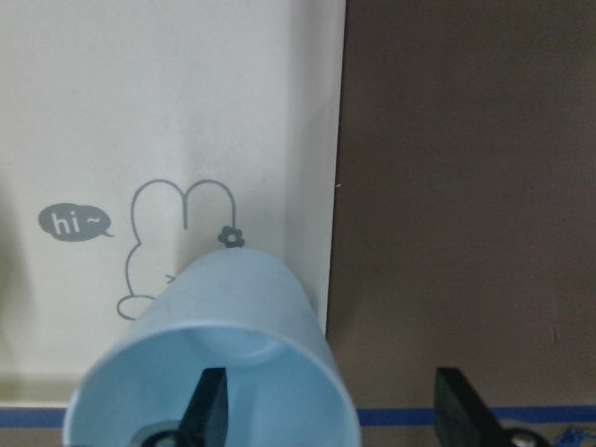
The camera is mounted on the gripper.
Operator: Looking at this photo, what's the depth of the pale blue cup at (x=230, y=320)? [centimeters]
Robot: 11.6 centimeters.
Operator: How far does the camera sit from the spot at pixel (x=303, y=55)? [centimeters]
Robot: It's about 17.1 centimeters away.
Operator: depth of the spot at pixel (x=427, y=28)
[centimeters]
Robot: About 17.2 centimeters from the camera.
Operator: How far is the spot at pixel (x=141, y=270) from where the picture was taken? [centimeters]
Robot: Around 19.5 centimeters.
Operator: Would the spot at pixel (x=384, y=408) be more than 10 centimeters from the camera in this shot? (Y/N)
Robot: Y
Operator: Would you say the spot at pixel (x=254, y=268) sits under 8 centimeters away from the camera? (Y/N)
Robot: N
